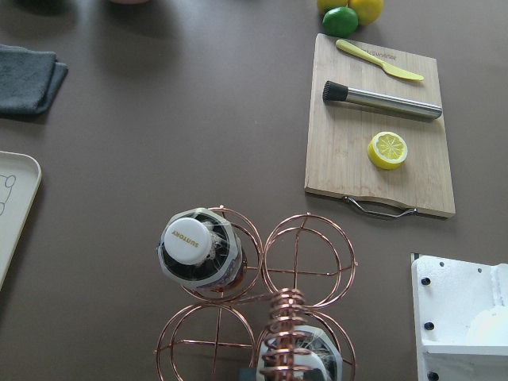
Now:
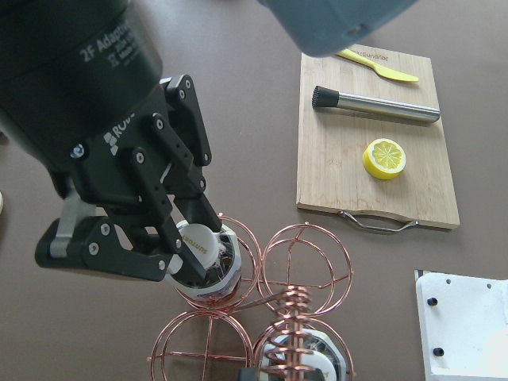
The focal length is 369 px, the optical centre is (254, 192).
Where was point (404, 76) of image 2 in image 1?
[410, 75]
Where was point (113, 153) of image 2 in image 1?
moved
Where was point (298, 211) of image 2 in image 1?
[305, 195]
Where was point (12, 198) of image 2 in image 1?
[49, 173]
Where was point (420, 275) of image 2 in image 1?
[416, 257]
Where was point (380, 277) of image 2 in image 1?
[379, 257]
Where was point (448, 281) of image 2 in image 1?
[441, 264]
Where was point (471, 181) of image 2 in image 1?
[469, 175]
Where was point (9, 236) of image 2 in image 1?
[46, 206]
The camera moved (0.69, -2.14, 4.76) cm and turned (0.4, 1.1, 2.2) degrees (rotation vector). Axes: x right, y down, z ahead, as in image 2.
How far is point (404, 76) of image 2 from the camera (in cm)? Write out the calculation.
Match in image 1: (410, 75)
Lens distortion: small
Without the rotation = (410, 75) rotated by (-0.4, -1.1, -2.2) degrees = (397, 73)
Parallax in x = 397 − 404 = -7 px, too small to triangulate
Estimated depth ≈ 63.6 cm
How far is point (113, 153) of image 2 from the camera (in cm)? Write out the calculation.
Match in image 1: it moved, so can't triangulate
Estimated depth ≈ 19.0 cm
